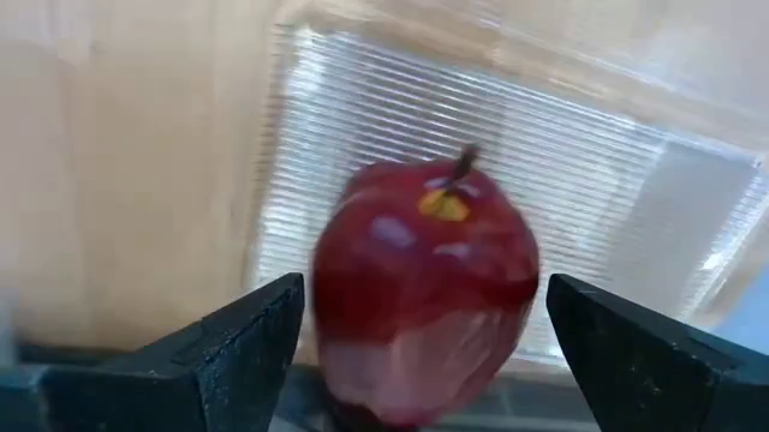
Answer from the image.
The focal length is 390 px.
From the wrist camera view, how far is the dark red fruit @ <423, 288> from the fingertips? 0.3 in
